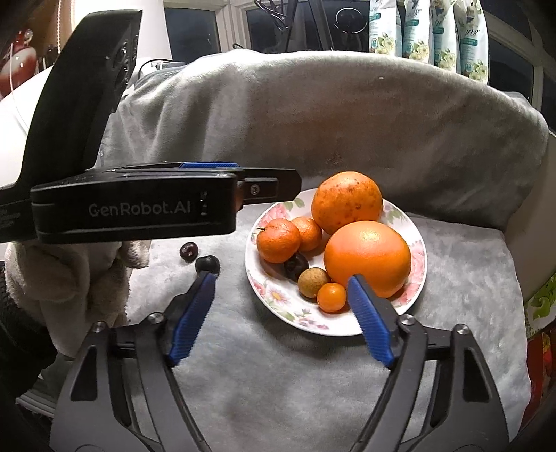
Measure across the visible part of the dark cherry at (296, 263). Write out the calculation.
Real size: about 2.6 cm
Endpoints: (286, 277), (303, 256)
Size in the image = sqrt((303 - 286)^2 + (277 - 256)^2) = 27 px
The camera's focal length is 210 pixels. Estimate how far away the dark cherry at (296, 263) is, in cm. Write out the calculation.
Distance = focal length * real size / size in the image = 210 * 2.6 / 27 = 20.2 cm
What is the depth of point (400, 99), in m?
0.171
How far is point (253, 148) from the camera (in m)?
0.271
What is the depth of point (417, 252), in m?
0.175
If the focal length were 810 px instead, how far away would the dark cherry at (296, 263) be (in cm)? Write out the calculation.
Distance = focal length * real size / size in the image = 810 * 2.6 / 27 = 78.0 cm
